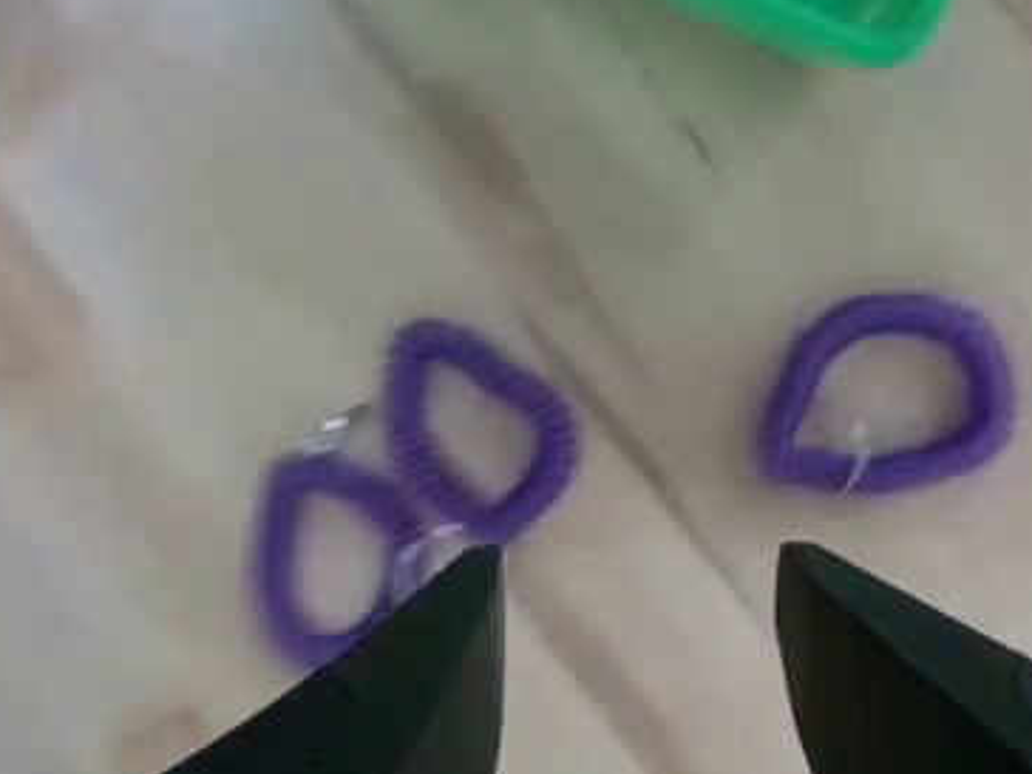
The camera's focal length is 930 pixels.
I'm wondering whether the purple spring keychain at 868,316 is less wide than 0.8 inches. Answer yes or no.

No.

